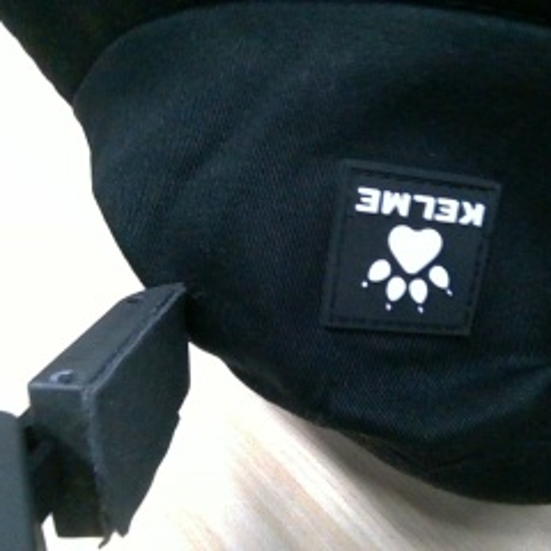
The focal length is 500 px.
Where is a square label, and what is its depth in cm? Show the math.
Location: (412, 244)
Edge pixels: (400, 331), (420, 171)
Apparent size = sqrt((420 - 400)^2 + (331 - 171)^2) = 161 px
Actual size: about 2.7 cm
Distance = focal length * actual size / apparent size = 500 * 2.7 / 161 = 8.4 cm
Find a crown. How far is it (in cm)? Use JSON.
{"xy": [480, 150], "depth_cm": 8.1}
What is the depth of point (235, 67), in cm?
8.1
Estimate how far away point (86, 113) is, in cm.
10.2
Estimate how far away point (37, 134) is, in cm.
31.1
